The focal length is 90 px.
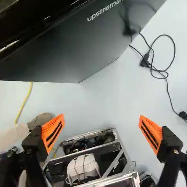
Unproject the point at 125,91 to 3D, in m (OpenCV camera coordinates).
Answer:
(0.317, -0.019, 0.912)

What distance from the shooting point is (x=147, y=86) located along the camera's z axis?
904 mm

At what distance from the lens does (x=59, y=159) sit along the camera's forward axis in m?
0.633

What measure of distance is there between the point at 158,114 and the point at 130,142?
0.417m

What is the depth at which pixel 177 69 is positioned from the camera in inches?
34.40

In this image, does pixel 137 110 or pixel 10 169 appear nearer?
pixel 10 169

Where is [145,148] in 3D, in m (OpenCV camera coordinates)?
(0.570, 0.606, 0.954)

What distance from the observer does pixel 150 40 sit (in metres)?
0.860

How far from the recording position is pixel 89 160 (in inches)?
20.72

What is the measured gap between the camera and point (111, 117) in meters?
0.929

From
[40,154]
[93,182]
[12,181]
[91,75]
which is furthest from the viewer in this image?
[91,75]

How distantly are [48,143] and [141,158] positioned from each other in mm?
1200

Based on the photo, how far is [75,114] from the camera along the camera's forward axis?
0.928m

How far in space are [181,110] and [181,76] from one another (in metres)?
0.358

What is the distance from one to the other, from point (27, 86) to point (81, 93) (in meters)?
0.488

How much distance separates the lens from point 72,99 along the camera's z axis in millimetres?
910

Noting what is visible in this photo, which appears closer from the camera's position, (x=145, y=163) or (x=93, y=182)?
(x=93, y=182)
